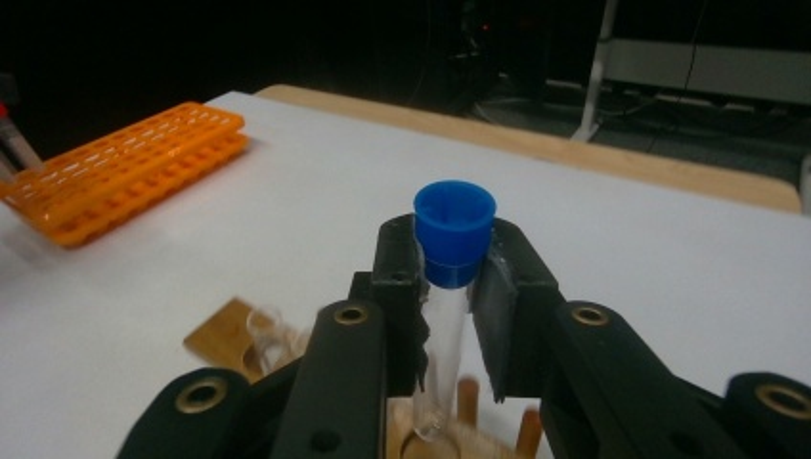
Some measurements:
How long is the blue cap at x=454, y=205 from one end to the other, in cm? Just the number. 2.4
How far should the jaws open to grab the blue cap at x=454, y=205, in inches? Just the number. 0.6
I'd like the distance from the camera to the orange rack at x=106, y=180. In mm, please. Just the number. 427
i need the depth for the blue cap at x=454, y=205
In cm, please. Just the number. 9.4
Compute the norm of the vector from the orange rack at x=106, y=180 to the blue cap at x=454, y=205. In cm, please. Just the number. 46.4
